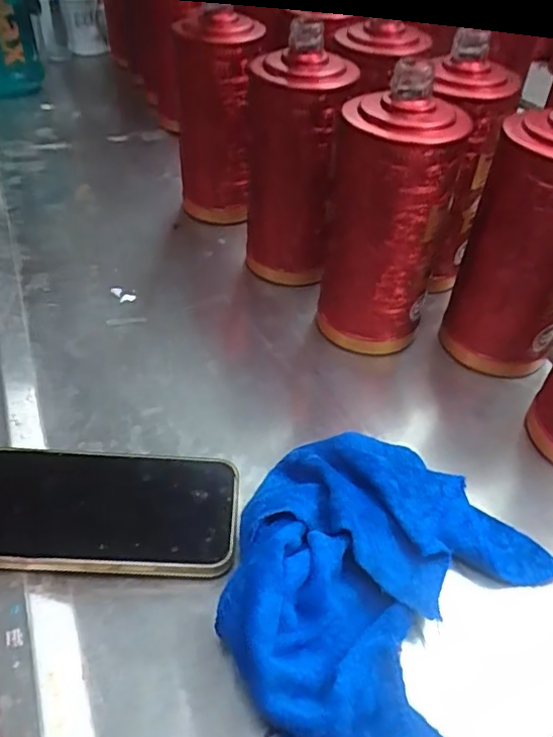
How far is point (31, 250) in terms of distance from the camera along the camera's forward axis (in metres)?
0.560

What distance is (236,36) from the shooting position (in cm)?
64.1

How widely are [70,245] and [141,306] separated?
121mm

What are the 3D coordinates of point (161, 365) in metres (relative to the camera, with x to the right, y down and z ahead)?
(-0.089, -0.002, 0.454)

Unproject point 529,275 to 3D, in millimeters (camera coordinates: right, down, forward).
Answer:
(177, -65, 407)

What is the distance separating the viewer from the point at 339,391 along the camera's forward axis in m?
0.446

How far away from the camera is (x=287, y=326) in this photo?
505mm

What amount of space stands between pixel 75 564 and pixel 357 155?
32.2 cm

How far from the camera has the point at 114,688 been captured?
0.921 ft

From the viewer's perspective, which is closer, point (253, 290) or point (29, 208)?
point (253, 290)

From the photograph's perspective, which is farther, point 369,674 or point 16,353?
point 16,353

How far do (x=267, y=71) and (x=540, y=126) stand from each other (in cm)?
21.6

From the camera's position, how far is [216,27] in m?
0.612

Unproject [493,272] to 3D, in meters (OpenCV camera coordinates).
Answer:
(0.157, -0.070, 0.420)

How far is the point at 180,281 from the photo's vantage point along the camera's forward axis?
0.537m

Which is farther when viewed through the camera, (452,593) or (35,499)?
(452,593)

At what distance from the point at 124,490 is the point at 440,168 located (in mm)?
289

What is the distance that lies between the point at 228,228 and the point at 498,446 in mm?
367

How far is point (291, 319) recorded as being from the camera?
0.514m

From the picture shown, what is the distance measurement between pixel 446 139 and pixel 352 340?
16.6 centimetres

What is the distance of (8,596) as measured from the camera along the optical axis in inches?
11.97

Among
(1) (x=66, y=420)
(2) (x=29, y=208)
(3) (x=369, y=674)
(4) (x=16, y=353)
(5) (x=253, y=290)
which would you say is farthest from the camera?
(2) (x=29, y=208)

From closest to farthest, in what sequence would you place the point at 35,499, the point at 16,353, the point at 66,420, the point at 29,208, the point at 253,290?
the point at 35,499, the point at 66,420, the point at 16,353, the point at 253,290, the point at 29,208
